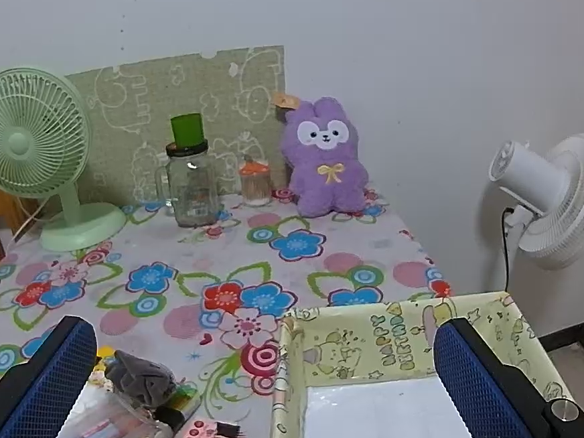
Would the green lid mostly fit inside a crop of the image's left half?
(A) no
(B) yes
=> B
Would nudging the green lid leftward in the camera's view give it more room from the white fan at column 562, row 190?
(A) yes
(B) no
=> A
Suppose a calibration error shifted a marker from the purple plush rabbit to the white fan. In which direction is the shift, right or left?
(A) right
(B) left
=> A
